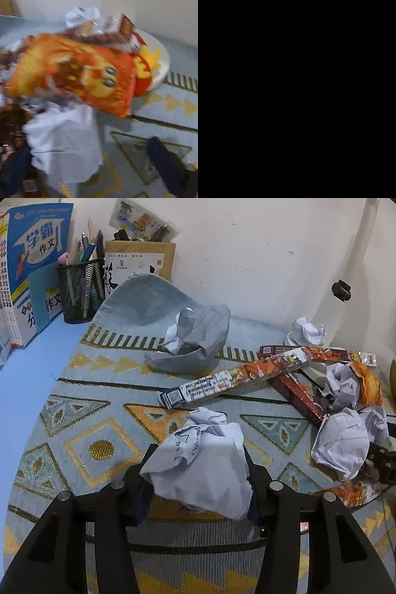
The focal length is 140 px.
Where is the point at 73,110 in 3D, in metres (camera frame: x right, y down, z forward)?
(-0.014, 0.006, 0.077)

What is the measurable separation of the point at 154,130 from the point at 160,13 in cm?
20.6

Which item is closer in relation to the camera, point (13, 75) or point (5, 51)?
point (13, 75)

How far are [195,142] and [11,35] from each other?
1.169ft

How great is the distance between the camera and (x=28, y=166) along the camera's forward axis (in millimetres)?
81

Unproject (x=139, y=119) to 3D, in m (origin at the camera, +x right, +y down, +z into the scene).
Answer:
(0.037, 0.019, 0.121)

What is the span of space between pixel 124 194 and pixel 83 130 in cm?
6.0

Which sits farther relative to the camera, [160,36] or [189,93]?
[160,36]

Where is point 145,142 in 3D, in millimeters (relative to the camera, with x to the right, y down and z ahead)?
(39, 37, 108)

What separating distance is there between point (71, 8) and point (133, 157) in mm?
278

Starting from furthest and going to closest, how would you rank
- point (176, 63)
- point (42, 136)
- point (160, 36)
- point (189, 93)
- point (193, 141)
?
1. point (160, 36)
2. point (176, 63)
3. point (189, 93)
4. point (193, 141)
5. point (42, 136)

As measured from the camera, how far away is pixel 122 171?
9.4cm

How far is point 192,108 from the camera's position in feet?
0.418

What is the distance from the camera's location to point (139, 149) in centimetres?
10.5

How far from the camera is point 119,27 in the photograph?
0.084 metres

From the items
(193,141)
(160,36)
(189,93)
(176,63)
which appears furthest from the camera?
(160,36)

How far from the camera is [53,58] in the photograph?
0.070 meters

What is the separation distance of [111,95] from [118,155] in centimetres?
5.3

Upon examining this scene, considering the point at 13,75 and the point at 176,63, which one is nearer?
the point at 13,75

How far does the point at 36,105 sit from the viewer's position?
3.37 inches

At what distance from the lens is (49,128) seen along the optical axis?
2.79 inches

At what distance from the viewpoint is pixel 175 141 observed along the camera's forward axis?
106mm

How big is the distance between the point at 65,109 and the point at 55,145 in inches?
0.88
